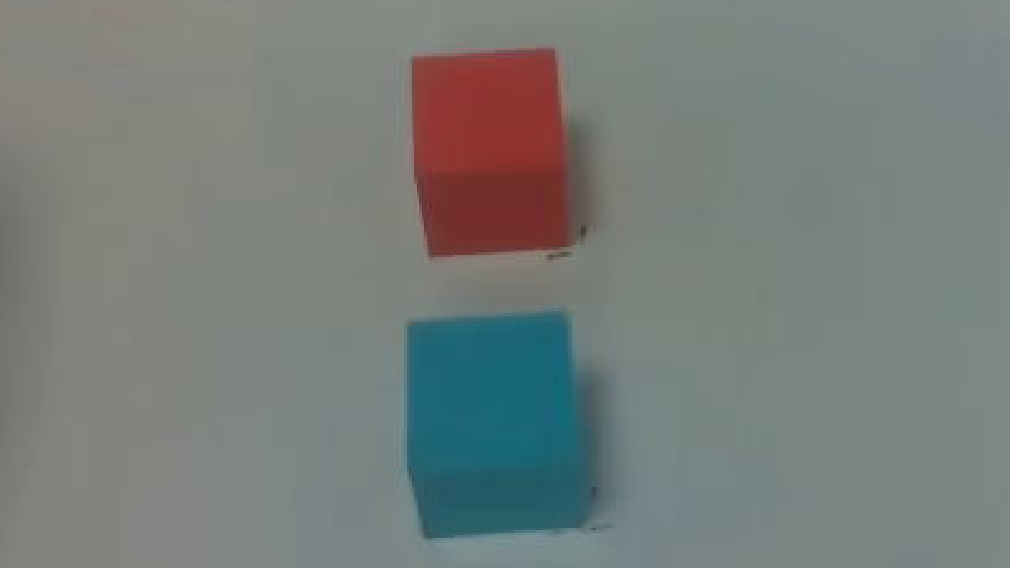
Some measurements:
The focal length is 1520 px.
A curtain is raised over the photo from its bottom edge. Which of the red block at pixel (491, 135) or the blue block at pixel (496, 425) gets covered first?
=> The blue block.
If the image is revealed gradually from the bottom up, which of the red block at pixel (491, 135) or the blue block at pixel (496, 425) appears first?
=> The blue block.
